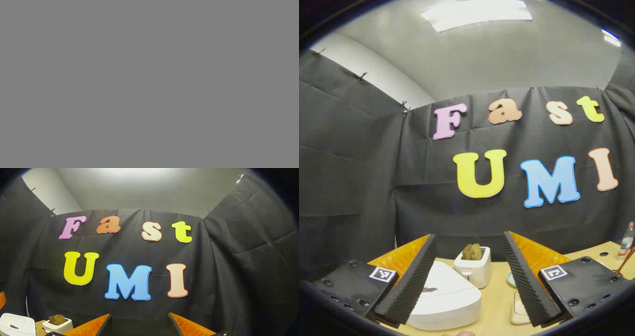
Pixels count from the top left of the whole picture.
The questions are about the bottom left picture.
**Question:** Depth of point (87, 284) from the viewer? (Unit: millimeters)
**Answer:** 709 millimeters or so.

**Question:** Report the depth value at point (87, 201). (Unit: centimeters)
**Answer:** About 212.9 centimeters.

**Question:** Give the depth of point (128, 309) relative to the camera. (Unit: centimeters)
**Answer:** I'd estimate 67.3 centimeters.

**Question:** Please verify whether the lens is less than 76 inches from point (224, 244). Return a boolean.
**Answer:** True

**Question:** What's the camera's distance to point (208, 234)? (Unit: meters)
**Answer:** Somewhere near 1.044 meters.

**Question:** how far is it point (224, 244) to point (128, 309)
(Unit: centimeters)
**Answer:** My estimate is 97.6 centimeters.

